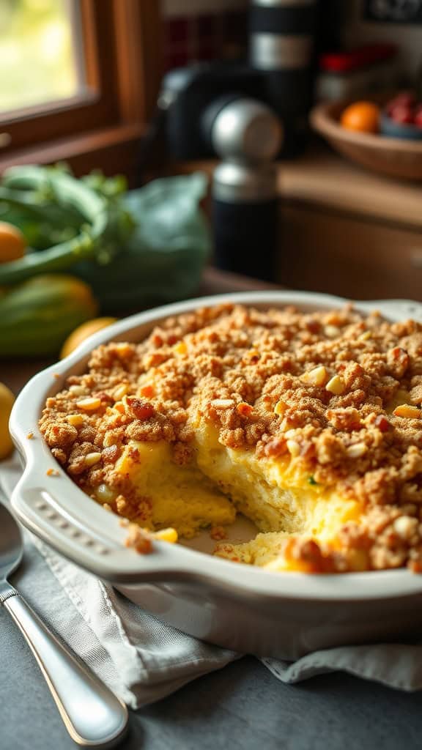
width of the black pepper grinder at (246, 188)? -> around 6.3 centimeters
how long the black pepper grinder at (246, 188) in real life -> around 17.2 centimeters
What's the actual width across the stainless steel knob? -> around 6.6 centimeters
how far apart the stainless steel knob at (246, 132) and the black pepper grinder at (246, 188) -> around 5.9 centimeters
Compute the depth of the black pepper grinder at (246, 188) in camera coordinates. -> around 109.3 centimeters
